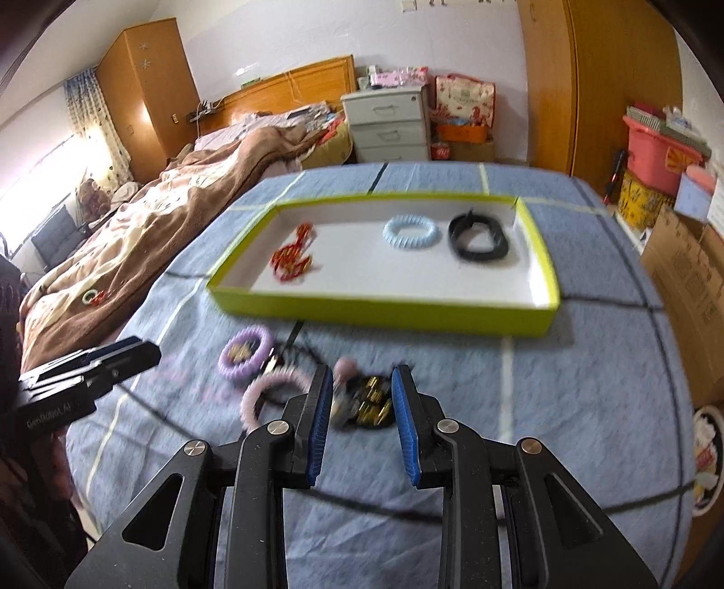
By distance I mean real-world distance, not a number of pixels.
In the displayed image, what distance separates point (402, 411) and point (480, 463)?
0.036 metres

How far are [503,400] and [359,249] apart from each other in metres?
0.186

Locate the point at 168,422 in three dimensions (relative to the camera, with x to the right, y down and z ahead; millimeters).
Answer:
(-151, 92, 167)

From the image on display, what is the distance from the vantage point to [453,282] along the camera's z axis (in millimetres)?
214

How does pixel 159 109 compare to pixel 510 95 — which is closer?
pixel 510 95

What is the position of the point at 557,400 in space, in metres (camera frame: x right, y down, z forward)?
(0.121, 0.059, 0.132)

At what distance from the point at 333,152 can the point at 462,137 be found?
2.413 ft

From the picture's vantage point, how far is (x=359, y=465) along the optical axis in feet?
0.443

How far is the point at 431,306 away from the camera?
0.546 feet

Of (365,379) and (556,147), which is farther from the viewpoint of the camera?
(556,147)

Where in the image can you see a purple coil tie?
[247, 354]

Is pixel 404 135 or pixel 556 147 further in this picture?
pixel 404 135

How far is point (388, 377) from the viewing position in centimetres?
16.8

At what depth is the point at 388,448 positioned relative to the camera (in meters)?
0.140

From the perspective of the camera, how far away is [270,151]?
80.6 cm

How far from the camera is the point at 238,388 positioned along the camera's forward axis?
7.23 inches

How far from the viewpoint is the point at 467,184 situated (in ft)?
1.072

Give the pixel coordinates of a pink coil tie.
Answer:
[272, 392]

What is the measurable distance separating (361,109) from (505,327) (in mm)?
1349
